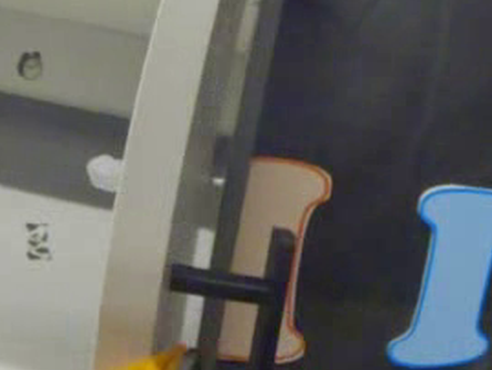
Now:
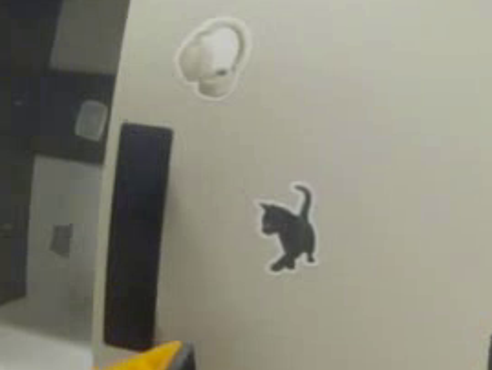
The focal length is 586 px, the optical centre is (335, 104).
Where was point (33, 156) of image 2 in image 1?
out of view
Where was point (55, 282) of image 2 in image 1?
out of view
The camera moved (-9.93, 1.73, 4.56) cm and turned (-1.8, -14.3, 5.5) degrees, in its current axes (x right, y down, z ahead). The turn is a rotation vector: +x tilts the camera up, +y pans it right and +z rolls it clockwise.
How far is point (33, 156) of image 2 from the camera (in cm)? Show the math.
Match in image 1: out of view, so can't triangulate
Depth by eye ≈ 67.1 cm
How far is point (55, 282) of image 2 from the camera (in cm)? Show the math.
Match in image 1: out of view, so can't triangulate
Depth by eye ≈ 67.6 cm
